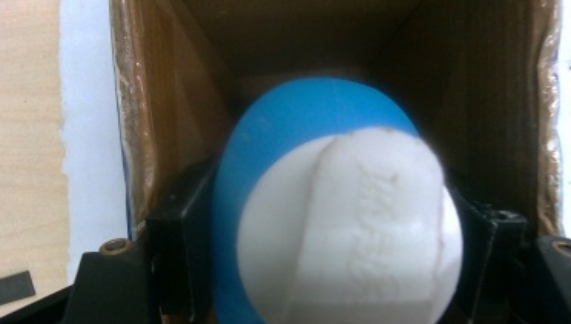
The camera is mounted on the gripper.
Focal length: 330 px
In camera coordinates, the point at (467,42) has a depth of 10.8 centimetres.
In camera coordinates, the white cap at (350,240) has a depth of 6.1 centimetres.
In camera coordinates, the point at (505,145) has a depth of 9.1 centimetres.
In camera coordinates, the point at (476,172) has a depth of 8.9 centimetres.
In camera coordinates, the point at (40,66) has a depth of 26.3 centimetres.
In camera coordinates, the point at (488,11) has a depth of 9.6 centimetres.
